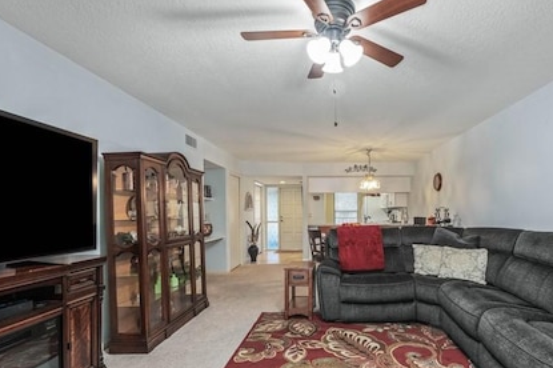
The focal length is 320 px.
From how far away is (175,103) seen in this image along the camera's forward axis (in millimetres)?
3798

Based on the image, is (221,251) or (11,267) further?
(221,251)

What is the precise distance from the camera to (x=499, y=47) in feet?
7.10

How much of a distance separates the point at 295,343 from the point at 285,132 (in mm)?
3032

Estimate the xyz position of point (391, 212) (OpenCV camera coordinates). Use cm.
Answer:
(280, 70, 728)

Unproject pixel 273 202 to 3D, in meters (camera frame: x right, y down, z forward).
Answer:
(0.03, 0.60, 10.04)

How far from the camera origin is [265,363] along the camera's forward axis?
2487 millimetres

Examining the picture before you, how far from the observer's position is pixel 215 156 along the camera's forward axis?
6.00 m

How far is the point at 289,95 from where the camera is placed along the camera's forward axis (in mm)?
3340

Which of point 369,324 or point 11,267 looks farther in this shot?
point 369,324

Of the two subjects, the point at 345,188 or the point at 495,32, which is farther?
the point at 345,188

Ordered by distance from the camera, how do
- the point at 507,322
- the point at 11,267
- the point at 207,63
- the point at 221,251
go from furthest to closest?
1. the point at 221,251
2. the point at 207,63
3. the point at 11,267
4. the point at 507,322

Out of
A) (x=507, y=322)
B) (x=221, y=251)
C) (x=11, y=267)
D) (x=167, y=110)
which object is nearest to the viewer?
(x=507, y=322)

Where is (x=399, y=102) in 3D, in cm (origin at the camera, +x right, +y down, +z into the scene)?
(137, -90, 340)

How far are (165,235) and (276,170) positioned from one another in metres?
4.46

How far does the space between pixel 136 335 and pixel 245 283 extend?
264cm

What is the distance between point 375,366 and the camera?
2.25 meters

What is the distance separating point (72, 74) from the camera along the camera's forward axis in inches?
115

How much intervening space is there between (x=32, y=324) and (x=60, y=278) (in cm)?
28

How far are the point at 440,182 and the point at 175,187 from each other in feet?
14.5

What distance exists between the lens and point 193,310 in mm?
3855

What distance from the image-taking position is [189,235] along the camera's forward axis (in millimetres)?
4008

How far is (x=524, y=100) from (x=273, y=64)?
8.90 ft
